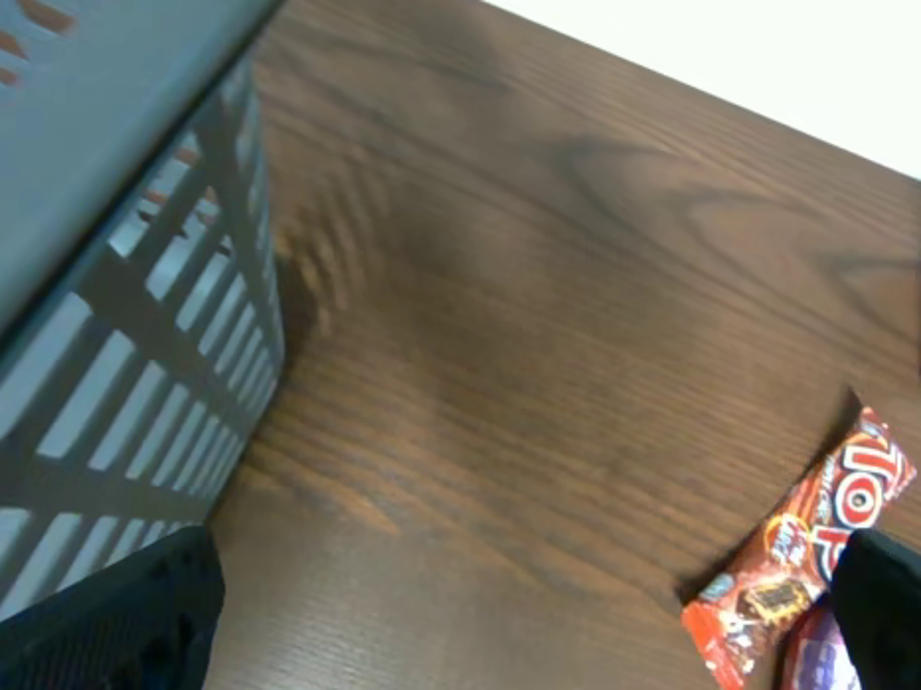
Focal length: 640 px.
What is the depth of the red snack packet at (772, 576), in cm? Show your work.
Physical size ≈ 16.1 cm
Edge pixels: (704, 659), (889, 437)
Apparent size = √((889 − 704)² + (659 − 437)²) = 289 px
Depth = focal length × physical size ÷ apparent size = 640 × 16.1 ÷ 289 = 35.7 cm
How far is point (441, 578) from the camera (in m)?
0.322
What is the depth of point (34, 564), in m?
0.140
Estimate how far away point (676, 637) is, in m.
0.333
